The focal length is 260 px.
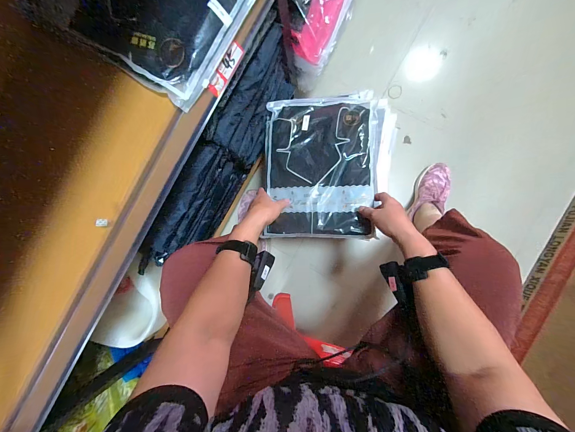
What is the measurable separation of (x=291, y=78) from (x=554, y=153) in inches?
35.31

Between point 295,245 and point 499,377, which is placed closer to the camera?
point 499,377

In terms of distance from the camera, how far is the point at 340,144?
1.930 ft

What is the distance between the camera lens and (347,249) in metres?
0.85

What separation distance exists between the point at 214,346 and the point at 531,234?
1039mm

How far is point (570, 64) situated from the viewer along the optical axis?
831 mm

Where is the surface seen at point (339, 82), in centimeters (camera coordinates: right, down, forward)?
(17.8, -44.8, 86.6)

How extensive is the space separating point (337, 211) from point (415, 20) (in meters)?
0.79

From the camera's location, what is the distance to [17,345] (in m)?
0.46

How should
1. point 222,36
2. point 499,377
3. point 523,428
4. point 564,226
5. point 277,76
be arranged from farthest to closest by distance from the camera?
point 564,226
point 277,76
point 222,36
point 499,377
point 523,428

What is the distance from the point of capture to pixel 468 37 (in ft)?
2.87

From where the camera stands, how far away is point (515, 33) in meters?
0.83

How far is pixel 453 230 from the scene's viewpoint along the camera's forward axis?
52.4cm

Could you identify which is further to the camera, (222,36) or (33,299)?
(33,299)

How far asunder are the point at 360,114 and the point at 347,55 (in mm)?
406

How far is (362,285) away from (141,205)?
2.268 ft

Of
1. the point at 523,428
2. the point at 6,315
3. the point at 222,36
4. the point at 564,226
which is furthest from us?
the point at 564,226

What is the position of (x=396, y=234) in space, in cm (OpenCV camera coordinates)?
(18.3, 3.2, 43.1)

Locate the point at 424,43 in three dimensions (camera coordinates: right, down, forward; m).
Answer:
(0.469, -0.589, 0.877)

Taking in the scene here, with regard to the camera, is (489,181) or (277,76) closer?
(277,76)

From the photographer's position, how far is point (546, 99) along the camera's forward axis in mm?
856

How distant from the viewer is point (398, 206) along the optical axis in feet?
1.53

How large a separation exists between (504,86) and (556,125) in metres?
0.21
